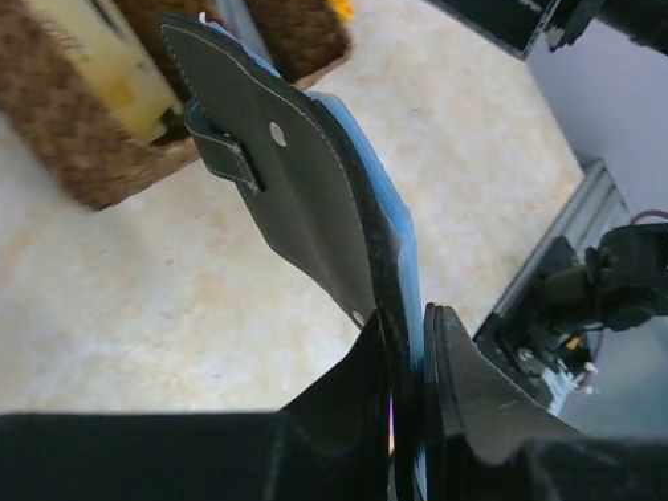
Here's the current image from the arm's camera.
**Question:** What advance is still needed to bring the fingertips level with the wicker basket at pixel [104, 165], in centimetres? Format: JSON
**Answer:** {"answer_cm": 12.7}

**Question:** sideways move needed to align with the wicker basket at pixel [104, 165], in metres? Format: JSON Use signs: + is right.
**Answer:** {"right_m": -0.152}

